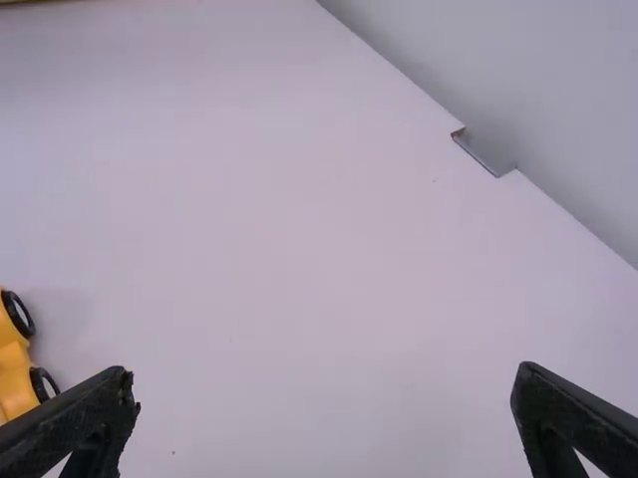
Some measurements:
to point at the car how must the gripper move in left right and up down
(A) 13.0 centimetres right, 5.8 centimetres up
(B) 13.0 centimetres left, 5.8 centimetres up
(C) 13.0 centimetres right, 5.8 centimetres down
(D) 13.0 centimetres left, 5.8 centimetres down

(D)

In gripper-forward terms, how far away is the car from the tips?
(A) 9.4 centimetres
(B) 3.2 centimetres
(C) 5.5 centimetres
(D) 16.0 centimetres

(C)

